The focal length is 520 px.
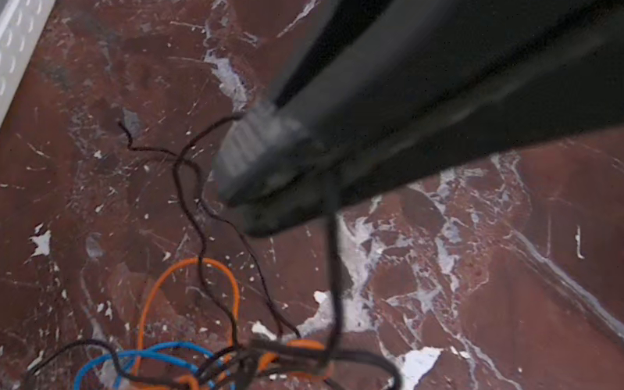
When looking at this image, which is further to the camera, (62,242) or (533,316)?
(533,316)

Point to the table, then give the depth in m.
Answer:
(540, 293), 0.263 m

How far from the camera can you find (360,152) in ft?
0.246

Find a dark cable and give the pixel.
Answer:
[336, 277]

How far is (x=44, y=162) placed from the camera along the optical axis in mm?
227

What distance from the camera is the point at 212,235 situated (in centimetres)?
23.2

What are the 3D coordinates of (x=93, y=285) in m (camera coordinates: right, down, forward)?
(-0.090, 0.036, 0.203)

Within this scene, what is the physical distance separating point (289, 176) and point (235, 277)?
15.5cm

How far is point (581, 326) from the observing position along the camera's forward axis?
0.848ft

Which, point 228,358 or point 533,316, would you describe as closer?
point 228,358

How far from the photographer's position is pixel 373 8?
95mm

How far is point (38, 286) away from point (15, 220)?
0.034 m

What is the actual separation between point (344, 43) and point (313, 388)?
0.148m

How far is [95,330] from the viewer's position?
19.3cm

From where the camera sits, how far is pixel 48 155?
23.0cm

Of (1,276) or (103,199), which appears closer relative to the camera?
(1,276)

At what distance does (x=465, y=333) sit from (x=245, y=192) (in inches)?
7.24

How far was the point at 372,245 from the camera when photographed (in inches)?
9.95

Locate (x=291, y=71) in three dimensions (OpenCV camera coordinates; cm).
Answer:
(-0.4, -1.9, 8.8)
